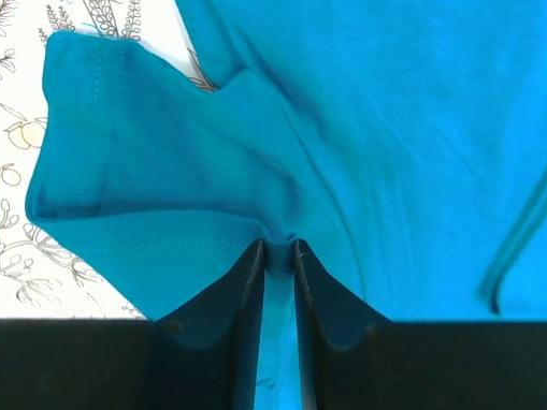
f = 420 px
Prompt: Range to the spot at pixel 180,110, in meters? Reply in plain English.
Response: Seen from the camera, the spot at pixel 180,110 lies at a depth of 0.139 m.

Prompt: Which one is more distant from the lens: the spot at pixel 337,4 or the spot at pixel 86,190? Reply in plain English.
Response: Of the spot at pixel 337,4 and the spot at pixel 86,190, the more distant from the viewpoint is the spot at pixel 86,190.

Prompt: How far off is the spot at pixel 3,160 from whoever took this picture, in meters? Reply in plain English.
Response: The distance between the lens and the spot at pixel 3,160 is 0.149 m.

